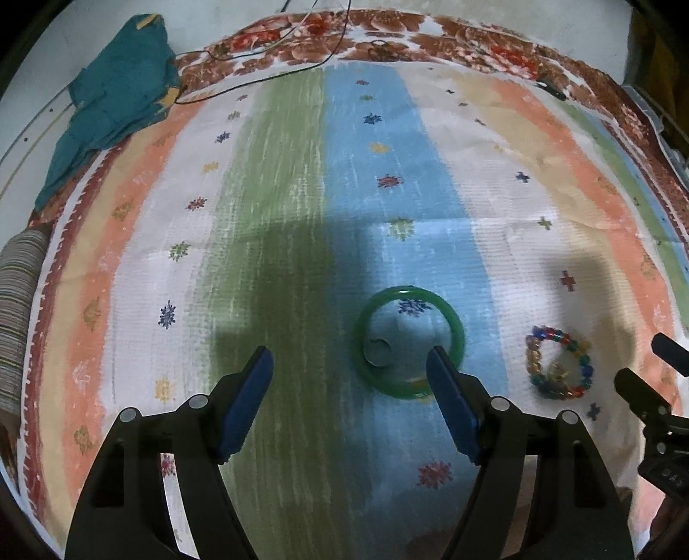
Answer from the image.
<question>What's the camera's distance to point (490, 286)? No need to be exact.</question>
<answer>Roughly 17 cm.</answer>
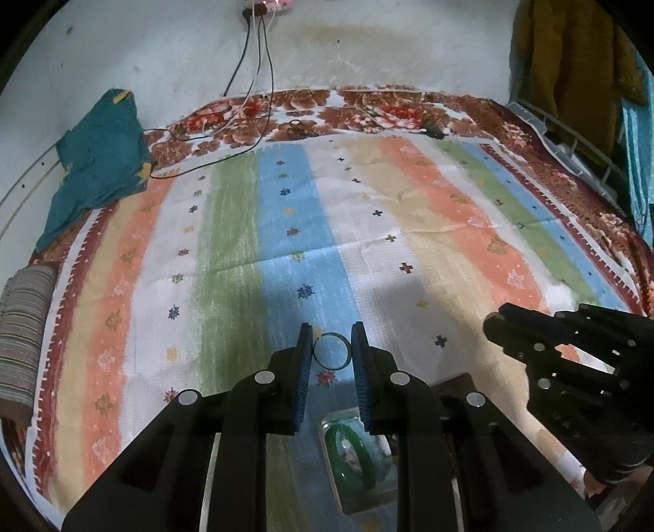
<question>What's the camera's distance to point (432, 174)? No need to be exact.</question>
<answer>Roughly 51 cm.</answer>
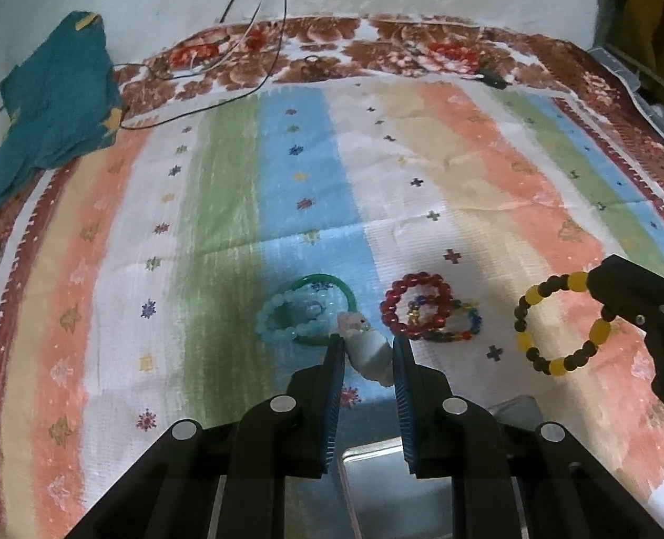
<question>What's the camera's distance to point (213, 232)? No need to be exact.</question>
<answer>Roughly 36 cm.</answer>
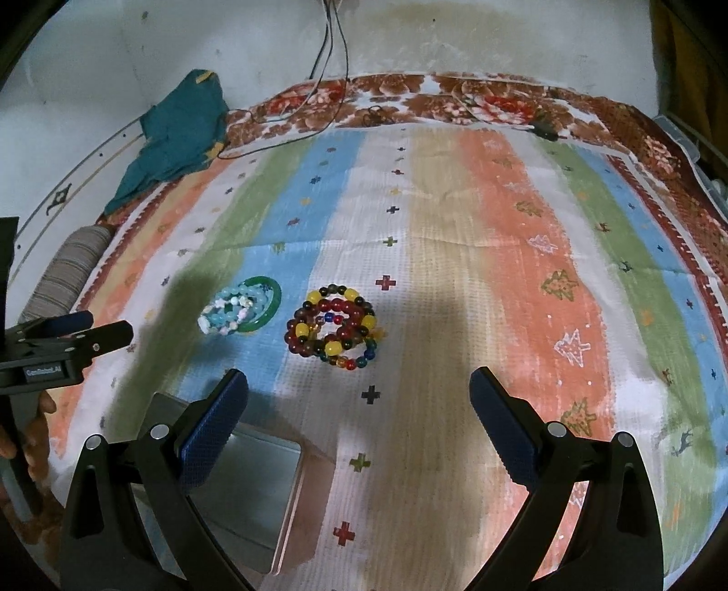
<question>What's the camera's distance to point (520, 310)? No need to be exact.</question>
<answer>Roughly 24 cm.</answer>
